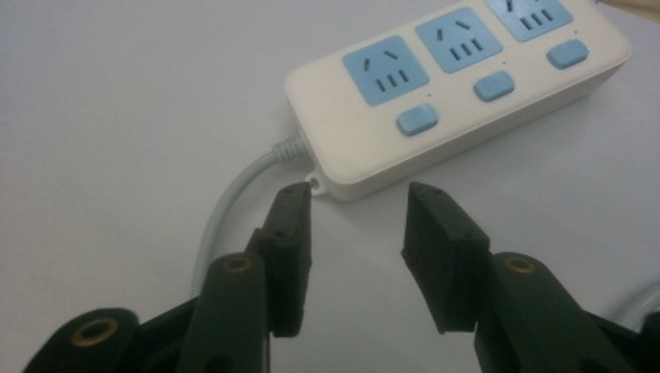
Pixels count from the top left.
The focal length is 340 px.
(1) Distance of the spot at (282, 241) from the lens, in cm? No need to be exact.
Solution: Its depth is about 7 cm.
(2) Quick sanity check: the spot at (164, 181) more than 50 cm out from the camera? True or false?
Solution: false
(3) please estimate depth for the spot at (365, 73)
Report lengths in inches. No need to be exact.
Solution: It's about 7 in away.
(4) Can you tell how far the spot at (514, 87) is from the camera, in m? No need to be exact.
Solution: Close to 0.16 m.
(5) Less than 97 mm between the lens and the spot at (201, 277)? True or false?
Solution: false
